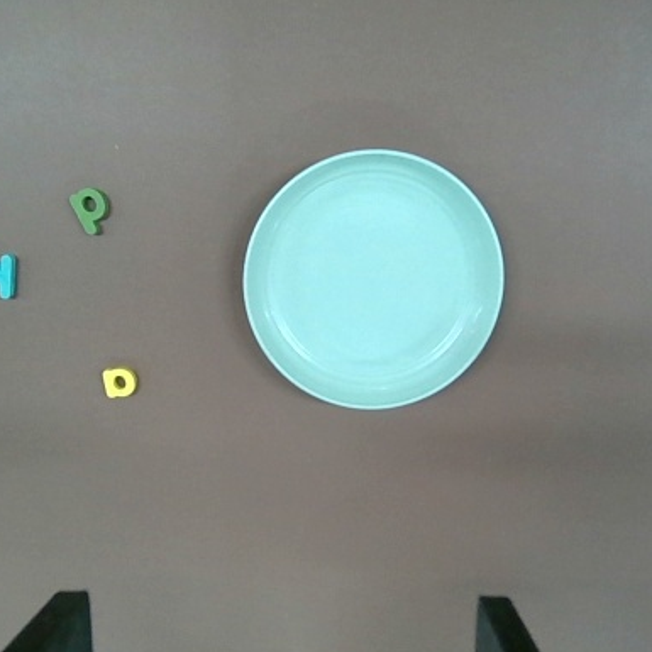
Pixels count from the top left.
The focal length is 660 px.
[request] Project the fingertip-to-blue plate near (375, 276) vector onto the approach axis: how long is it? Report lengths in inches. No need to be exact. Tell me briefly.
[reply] Roughly 14 in.
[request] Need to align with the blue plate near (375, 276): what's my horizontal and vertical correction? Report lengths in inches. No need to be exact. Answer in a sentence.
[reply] Go 2 in to the right and 4 in up.
